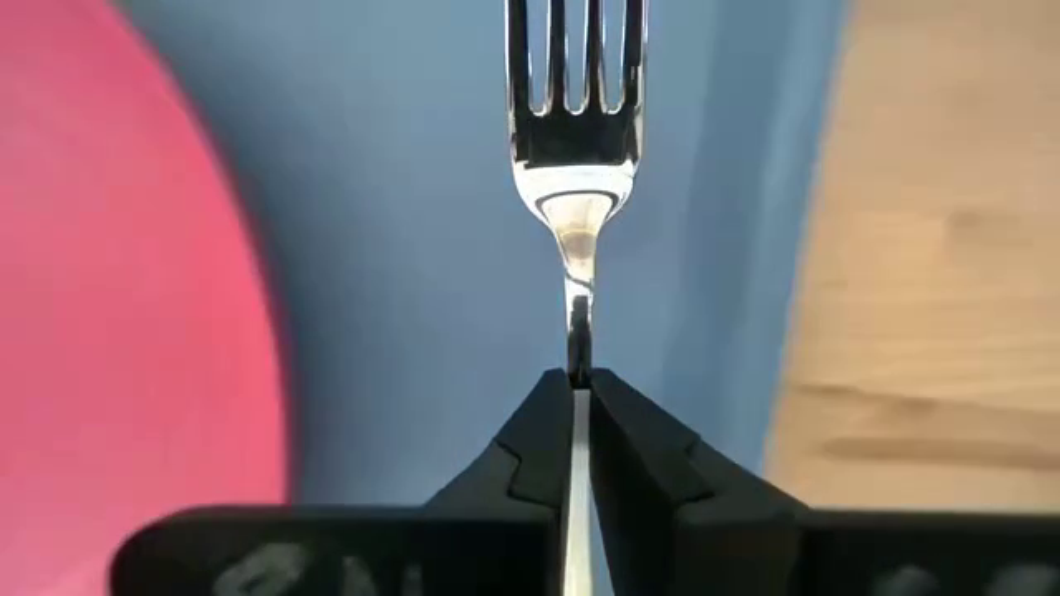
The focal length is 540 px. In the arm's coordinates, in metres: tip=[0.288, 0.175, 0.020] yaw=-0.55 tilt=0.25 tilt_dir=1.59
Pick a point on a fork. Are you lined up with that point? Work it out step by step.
Fork: pixel (575, 139)
Where the gripper would land: (587, 353)
Error right in the image ≈ -0.001 m
Error up in the image ≈ 0.048 m
Image right, in the arm's axes = (cos(yaw), sin(yaw)) = (cos(-0.55), sin(-0.55)) = (0.853, -0.523)
Image up, in the arm's axes = (-sin(yaw), cos(yaw)) = (0.523, 0.853)
Move = error right × image right + error up × image up = -0.001 × (0.853, -0.523) + 0.048 × (0.523, 0.853) = (0.024, 0.041) m
New position = tip + move = (0.288, 0.175) + (0.024, 0.041) = (0.312, 0.216) m
Distance to move = √(0.024² + 0.041²) = 0.048 m
Lined up (within 0.02 m)? 0.048 ≥ 0.02, so no
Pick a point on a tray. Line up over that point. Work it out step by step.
Tray: pixel (433, 249)
Where the gripper would land: (587, 353)
Error right in the image ≈ -0.041 m
Error up in the image ≈ 0.027 m
Image right, in the arm's axes = (cos(yaw), sin(yaw)) = (cos(-0.55), sin(-0.55)) = (0.853, -0.523)
Image up, in the arm's axes = (-sin(yaw), cos(yaw)) = (0.523, 0.853)
Move = error right × image right + error up × image up = -0.041 × (0.853, -0.523) + 0.027 × (0.523, 0.853) = (-0.021, 0.044) m
New position = tip + move = (0.288, 0.175) + (-0.021, 0.044) = (0.267, 0.219) m
Distance to move = √((-0.021)² + 0.044²) = 0.049 m
Lined up to begin with (within 0.02 m)? 0.049 ≥ 0.02, so no
